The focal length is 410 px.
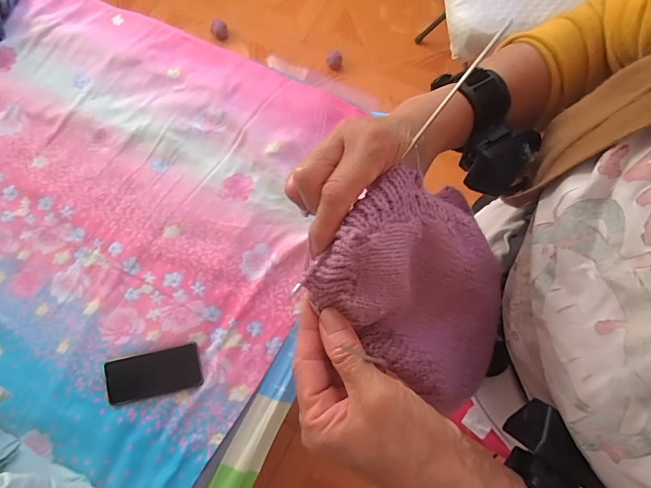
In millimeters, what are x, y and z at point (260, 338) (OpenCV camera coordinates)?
(-119, 172, 748)

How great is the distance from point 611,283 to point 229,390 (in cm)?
64.8

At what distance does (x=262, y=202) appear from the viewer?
803 millimetres

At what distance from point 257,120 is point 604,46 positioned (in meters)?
0.649

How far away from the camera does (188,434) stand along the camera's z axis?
27.99 inches

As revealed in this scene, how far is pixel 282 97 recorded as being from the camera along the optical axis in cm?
86.8

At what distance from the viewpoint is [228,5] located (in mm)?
1503

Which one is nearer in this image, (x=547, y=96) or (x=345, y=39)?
(x=547, y=96)

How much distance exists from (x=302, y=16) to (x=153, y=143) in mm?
964

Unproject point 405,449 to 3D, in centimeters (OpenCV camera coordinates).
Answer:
(4.0, 10.3, 20.5)

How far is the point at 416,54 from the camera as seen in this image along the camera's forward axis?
4.830 feet

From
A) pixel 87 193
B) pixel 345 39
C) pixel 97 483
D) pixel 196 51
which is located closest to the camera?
pixel 97 483

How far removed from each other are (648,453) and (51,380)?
0.840 metres

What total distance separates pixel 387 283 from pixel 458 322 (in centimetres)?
9.5

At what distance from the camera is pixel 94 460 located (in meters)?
0.689

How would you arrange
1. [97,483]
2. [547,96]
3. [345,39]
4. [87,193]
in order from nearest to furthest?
1. [547,96]
2. [97,483]
3. [87,193]
4. [345,39]

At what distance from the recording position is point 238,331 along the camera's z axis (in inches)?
29.54

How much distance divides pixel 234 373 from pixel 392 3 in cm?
144.4

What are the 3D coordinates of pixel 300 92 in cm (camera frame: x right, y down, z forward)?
(-5.4, -32.2, 87.3)

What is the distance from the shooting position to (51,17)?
0.955 metres

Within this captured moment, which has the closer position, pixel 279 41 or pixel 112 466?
pixel 112 466

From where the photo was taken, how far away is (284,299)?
76.3 centimetres
